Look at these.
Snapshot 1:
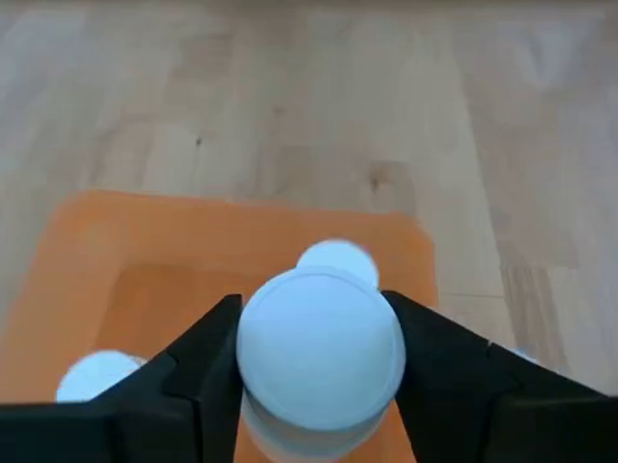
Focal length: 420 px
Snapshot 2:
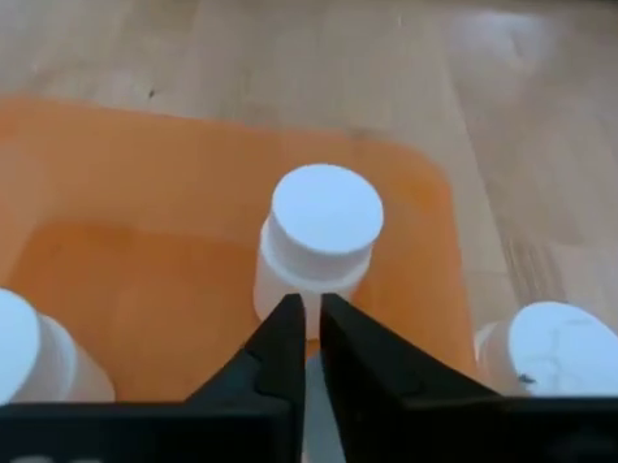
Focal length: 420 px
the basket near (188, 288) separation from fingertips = 9.4 centimeters.
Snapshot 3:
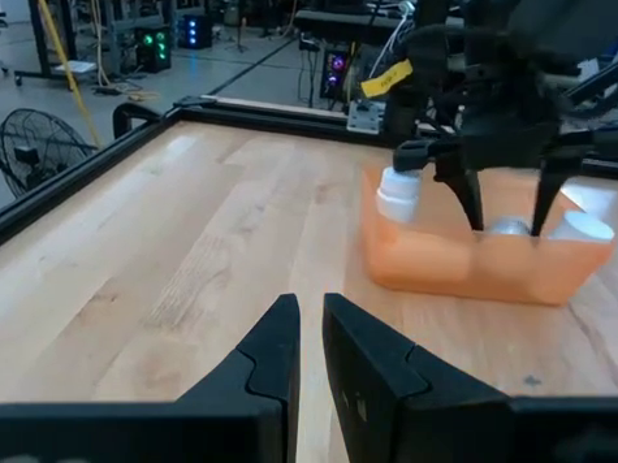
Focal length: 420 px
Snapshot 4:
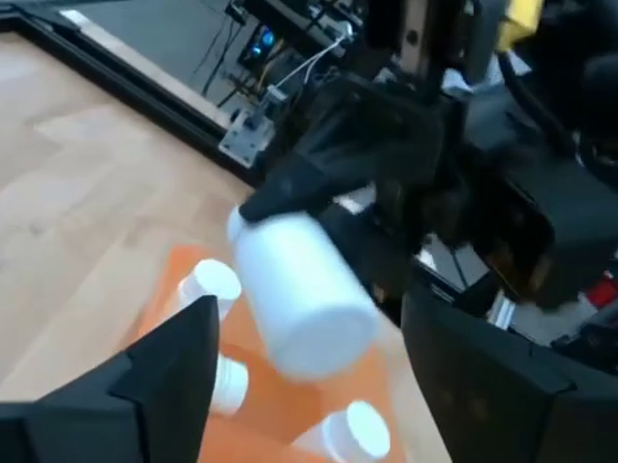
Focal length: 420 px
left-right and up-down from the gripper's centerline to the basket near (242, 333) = 3.4 centimeters to the left / 14.9 centimeters down.
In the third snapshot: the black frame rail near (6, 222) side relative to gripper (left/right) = Left.
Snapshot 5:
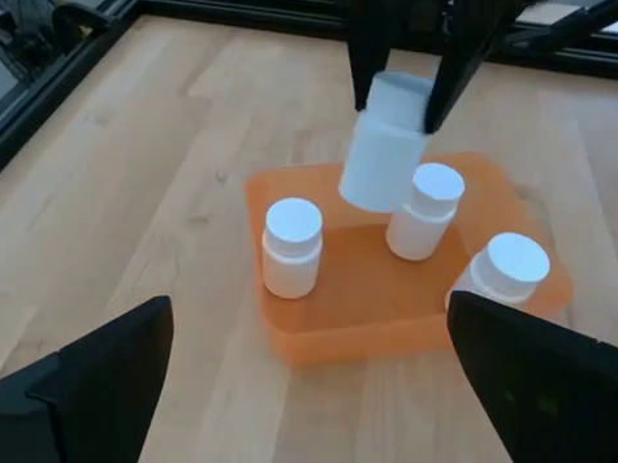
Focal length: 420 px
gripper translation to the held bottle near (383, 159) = 4.8 centimeters to the right / 1.7 centimeters up / 12.0 centimeters forward.
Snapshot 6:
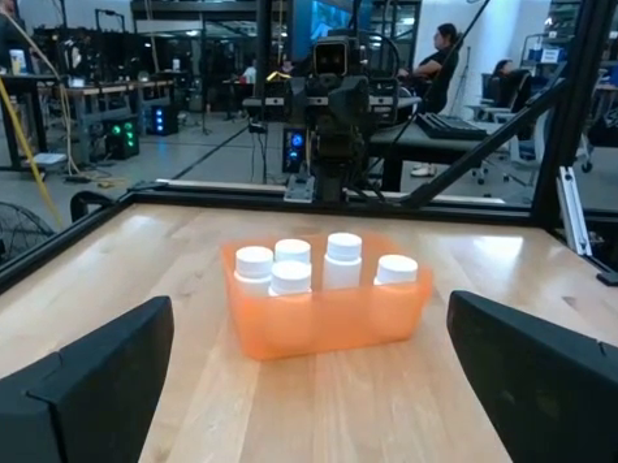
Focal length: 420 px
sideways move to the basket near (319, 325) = 3.3 centimeters to the right.
